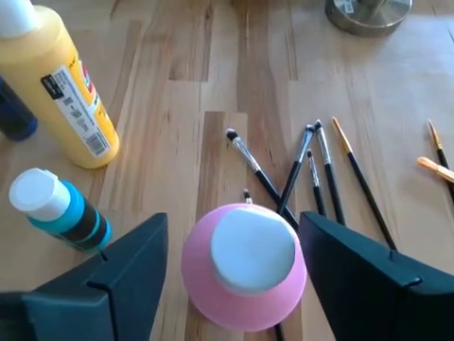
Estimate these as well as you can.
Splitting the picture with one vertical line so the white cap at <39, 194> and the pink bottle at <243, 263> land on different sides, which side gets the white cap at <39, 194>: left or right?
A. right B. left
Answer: B
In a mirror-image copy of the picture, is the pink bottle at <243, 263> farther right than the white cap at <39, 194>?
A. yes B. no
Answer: B
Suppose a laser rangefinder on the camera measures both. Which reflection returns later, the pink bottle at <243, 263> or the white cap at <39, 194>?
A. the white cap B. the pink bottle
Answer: A
